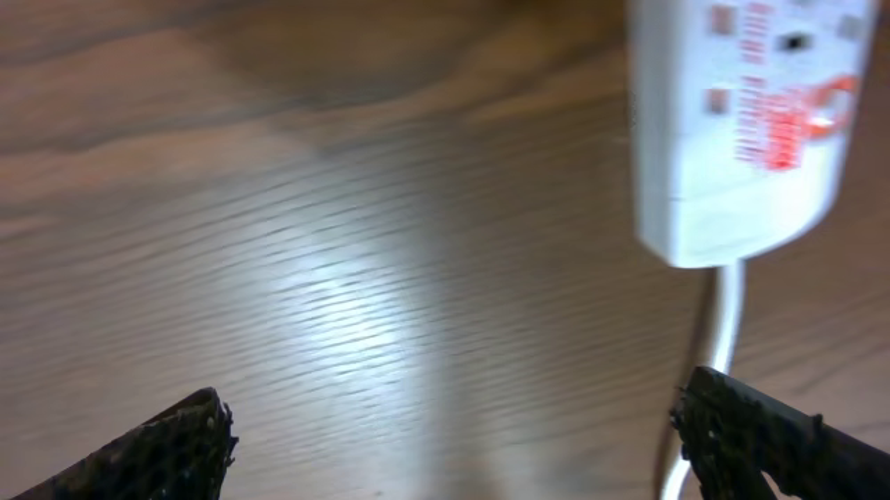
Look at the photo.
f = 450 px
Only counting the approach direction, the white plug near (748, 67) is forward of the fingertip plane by 0.068 metres.
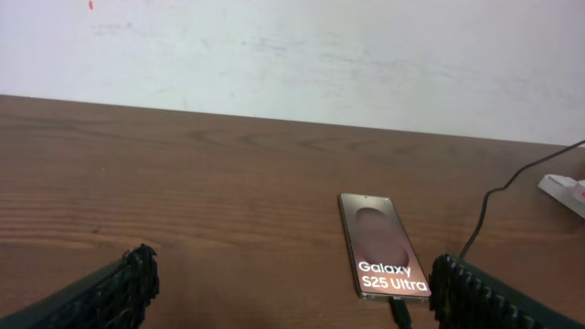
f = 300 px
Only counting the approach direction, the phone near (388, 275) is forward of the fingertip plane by 0.152 metres.
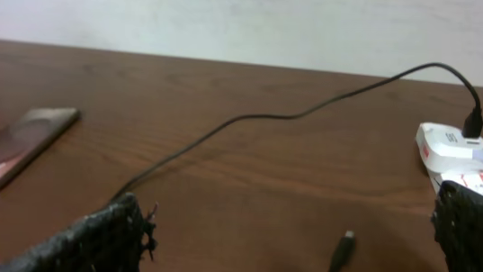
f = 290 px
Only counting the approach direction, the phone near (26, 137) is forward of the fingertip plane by 0.258 metres.
